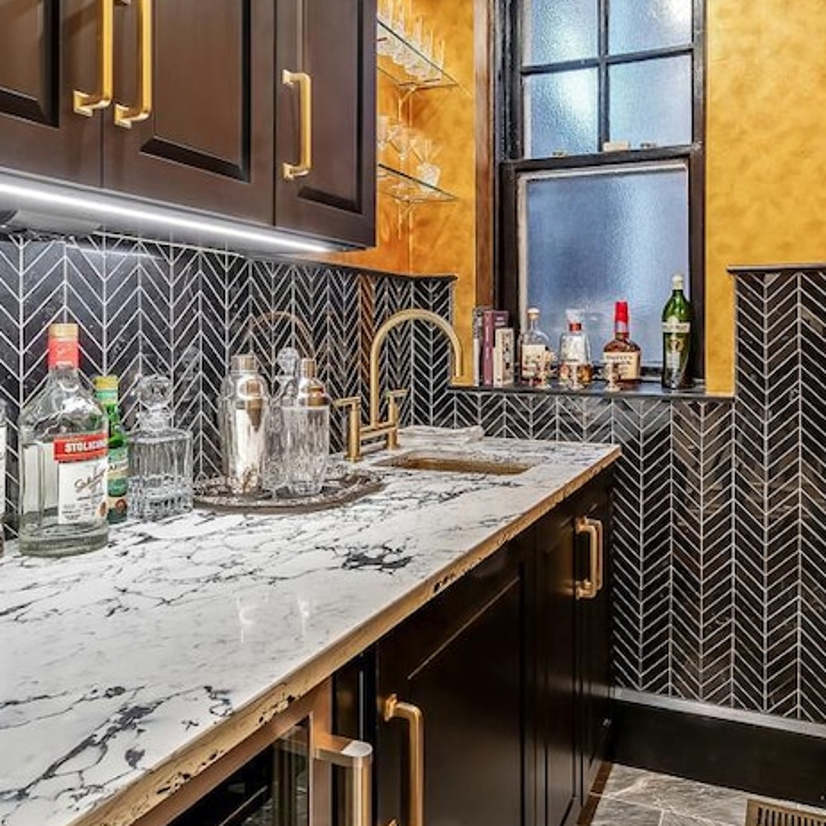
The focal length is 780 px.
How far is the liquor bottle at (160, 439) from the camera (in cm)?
141.1
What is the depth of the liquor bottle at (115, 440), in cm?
131.2
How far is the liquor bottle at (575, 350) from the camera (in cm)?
247.9
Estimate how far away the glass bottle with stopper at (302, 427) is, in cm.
160.8
